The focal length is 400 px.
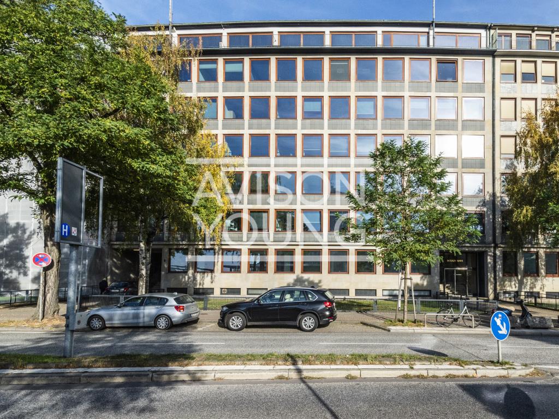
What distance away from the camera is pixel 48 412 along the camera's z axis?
698 cm

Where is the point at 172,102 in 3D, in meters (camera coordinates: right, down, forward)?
(-6.29, -6.29, 23.64)

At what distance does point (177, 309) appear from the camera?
659 inches

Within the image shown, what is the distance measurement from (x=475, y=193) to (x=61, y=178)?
101 ft

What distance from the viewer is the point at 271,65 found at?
3334cm

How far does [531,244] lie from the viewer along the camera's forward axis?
31.7 m

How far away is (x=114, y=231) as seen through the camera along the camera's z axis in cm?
3381

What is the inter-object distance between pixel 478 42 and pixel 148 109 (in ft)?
97.5

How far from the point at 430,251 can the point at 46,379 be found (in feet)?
47.4

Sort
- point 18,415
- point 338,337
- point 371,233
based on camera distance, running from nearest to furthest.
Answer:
point 18,415
point 338,337
point 371,233

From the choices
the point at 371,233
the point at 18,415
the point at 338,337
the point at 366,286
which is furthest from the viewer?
the point at 366,286

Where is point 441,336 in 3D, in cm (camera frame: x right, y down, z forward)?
(617, 486, 1536)

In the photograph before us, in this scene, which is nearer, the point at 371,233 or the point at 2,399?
the point at 2,399

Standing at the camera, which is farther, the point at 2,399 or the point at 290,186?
the point at 290,186

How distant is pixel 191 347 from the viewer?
1268 centimetres

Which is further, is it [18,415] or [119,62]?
[119,62]

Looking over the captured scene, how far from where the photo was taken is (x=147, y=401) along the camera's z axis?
24.5 feet

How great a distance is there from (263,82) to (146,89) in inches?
685

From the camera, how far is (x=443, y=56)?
108ft

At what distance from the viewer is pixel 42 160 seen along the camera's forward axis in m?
16.5

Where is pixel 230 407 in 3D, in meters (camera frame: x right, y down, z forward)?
(-0.87, 3.52, 7.18)

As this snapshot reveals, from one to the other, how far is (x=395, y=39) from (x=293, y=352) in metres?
30.3

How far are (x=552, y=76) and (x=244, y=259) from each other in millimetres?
29050
